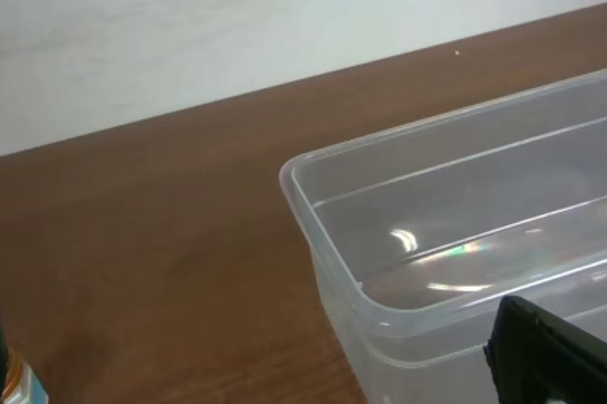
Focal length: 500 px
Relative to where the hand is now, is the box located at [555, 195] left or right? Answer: right
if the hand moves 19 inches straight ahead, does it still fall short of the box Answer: No.
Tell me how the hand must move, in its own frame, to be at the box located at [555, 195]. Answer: 8.2 inches to the right, 4.3 inches down, 8.9 inches forward.
